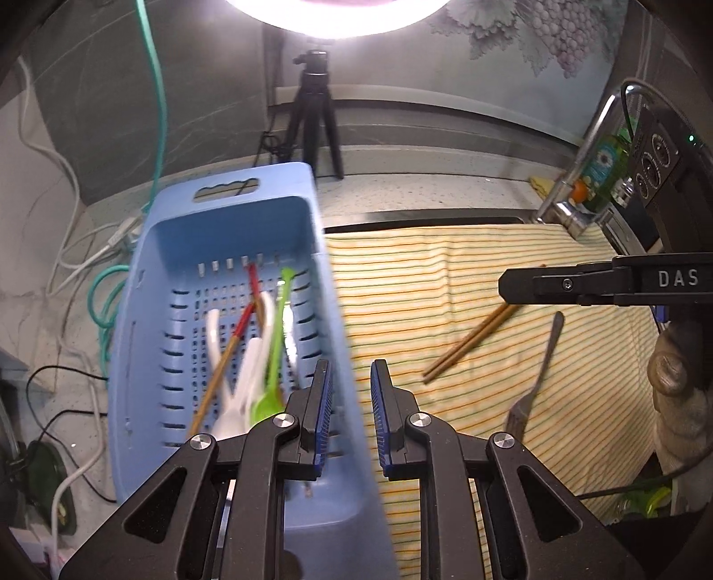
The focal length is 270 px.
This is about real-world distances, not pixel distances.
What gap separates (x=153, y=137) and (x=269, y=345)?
33.1 centimetres

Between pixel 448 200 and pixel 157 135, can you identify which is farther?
pixel 448 200

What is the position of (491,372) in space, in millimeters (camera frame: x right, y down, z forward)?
(118, 65, 205)

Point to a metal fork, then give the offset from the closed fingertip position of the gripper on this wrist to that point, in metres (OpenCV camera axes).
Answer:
(522, 408), offset (0.146, 0.060, 0.057)

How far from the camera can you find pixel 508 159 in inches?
16.76

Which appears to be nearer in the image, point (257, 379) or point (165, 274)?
point (257, 379)

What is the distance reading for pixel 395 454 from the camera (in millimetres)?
69

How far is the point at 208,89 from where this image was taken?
0.769 ft

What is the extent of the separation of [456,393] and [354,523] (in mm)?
125

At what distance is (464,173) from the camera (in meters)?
0.44

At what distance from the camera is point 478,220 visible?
364mm

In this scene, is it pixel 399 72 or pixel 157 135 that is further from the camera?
pixel 399 72

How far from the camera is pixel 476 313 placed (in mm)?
235

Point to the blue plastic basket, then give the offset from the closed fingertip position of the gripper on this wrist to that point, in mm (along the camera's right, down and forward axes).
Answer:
(147, 312), offset (-175, -21, 57)

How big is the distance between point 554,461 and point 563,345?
0.404 ft

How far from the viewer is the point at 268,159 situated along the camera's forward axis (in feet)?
1.00

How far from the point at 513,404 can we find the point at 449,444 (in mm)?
172

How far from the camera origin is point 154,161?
28.4 centimetres

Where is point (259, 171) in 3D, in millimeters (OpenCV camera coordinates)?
(-95, -129, 252)
